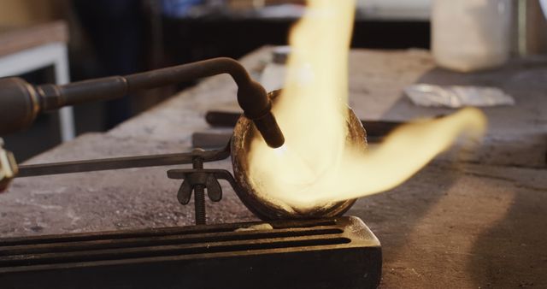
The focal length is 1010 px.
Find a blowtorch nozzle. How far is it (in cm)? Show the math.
Location: (261, 113)
Edge pixels: (245, 85), (279, 146)
Apparent span = √((279 − 245)² + (146 − 85)²) = 70 px
Actual span ≈ 3.5 cm
Distance = focal length × actual span ÷ apparent span = 1010 × 3.5 ÷ 70 = 50.5 cm
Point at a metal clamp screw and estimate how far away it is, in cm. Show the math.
Location: (200, 185)
Edge pixels: (198, 149), (202, 224)
Apparent span = √((202 − 198)² + (224 − 149)²) = 75 px
Actual span ≈ 4.1 cm
Distance = focal length × actual span ÷ apparent span = 1010 × 4.1 ÷ 75 = 55.2 cm
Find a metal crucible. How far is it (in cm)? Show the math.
Location: (265, 203)
Edge pixels: (234, 174), (366, 147)
Apparent span = √((366 − 234)² + (174 − 147)²) = 135 px
Actual span ≈ 7.4 cm
Distance = focal length × actual span ÷ apparent span = 1010 × 7.4 ÷ 135 = 55.4 cm
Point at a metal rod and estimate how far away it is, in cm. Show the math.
Location: (120, 163)
Edge pixels: (19, 172), (229, 153)
Apparent span = √((229 − 19)² + (172 − 153)²) = 211 px
Actual span ≈ 11.7 cm
Distance = focal length × actual span ÷ apparent span = 1010 × 11.7 ÷ 211 = 56.0 cm
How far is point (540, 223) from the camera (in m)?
0.600
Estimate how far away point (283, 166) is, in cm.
58.3
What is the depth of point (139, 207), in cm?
62.6
